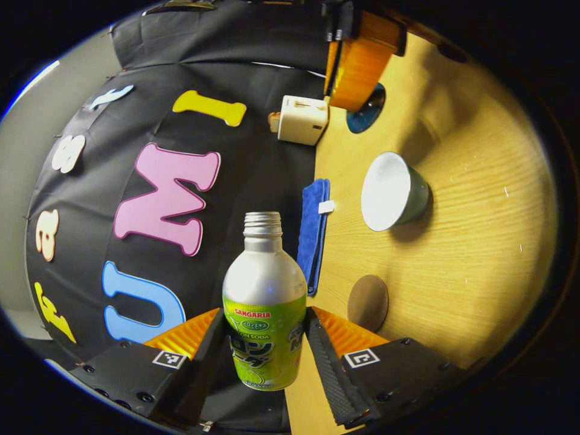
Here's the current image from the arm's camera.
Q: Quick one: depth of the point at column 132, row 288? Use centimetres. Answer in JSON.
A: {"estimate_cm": 40.0}
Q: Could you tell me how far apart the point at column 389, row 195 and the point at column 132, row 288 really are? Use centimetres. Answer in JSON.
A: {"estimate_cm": 66.2}
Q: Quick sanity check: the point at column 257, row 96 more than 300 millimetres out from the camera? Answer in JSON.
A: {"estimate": true}
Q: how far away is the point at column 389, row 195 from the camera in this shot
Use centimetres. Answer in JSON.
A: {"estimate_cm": 15.8}
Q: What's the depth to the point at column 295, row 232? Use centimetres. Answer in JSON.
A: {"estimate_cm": 62.6}
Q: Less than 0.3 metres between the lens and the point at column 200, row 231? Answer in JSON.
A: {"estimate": false}
